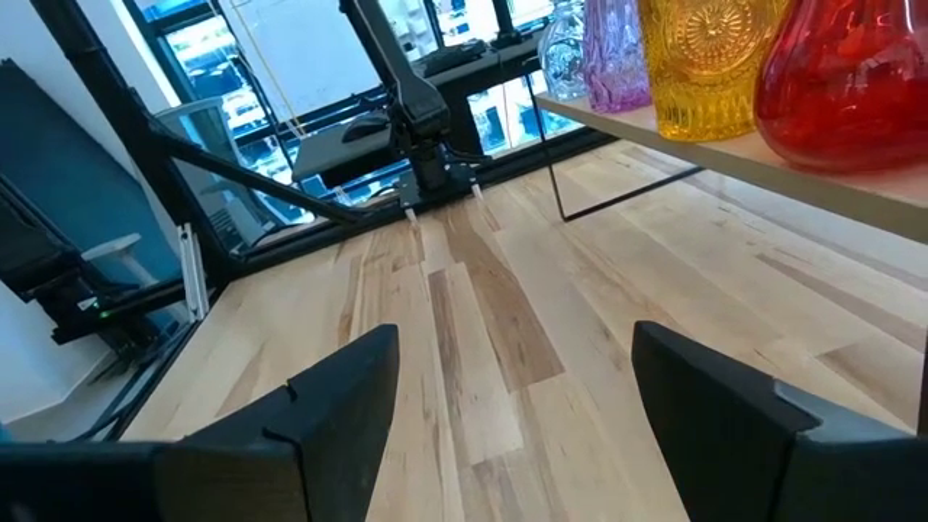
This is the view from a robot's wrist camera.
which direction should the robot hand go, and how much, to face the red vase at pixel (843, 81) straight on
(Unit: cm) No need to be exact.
10 right, then 6 up
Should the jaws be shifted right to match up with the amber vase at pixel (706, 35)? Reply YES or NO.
YES.
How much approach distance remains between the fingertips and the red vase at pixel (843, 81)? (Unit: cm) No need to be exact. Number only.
6
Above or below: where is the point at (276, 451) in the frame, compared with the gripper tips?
Below.
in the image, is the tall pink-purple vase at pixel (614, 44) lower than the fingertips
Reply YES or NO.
NO.
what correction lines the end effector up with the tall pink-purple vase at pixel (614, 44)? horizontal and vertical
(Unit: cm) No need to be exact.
8 right, then 8 up
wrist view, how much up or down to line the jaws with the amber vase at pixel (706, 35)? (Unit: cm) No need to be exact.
8 up
